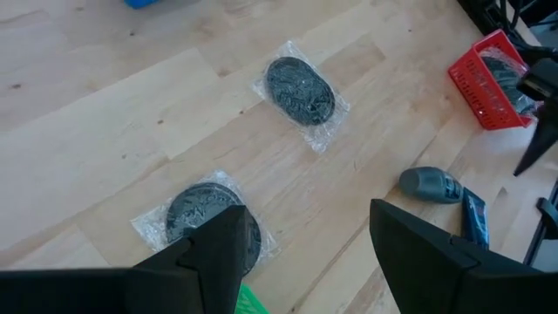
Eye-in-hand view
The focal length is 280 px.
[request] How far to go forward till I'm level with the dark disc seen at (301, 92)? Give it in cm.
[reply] approx. 26.0 cm
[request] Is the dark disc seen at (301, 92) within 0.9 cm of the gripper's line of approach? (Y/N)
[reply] N
